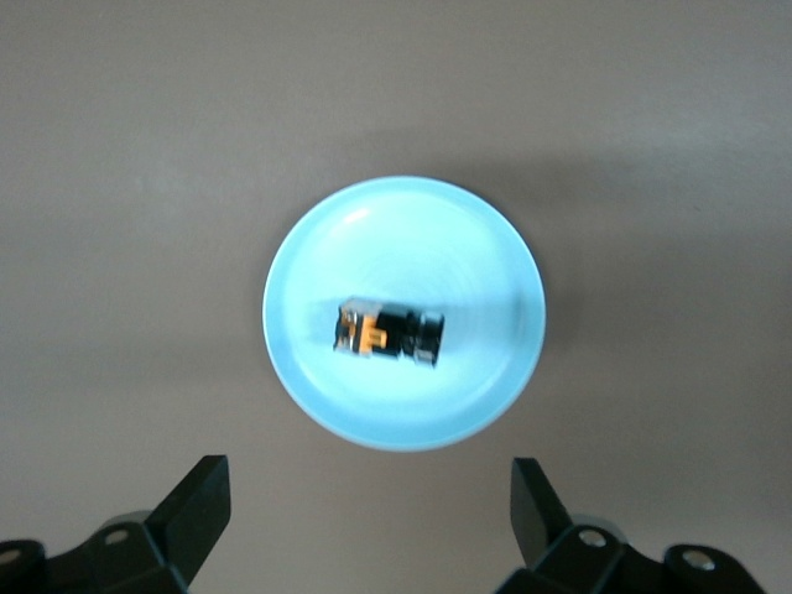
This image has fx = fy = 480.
Planning a pinch grasp: is the light blue plate narrower than the 10 centimetres finger gap?

no

depth from camera for the light blue plate
Answer in cm. A rough figure will do. Say it as you would aloud.

thirty-one centimetres

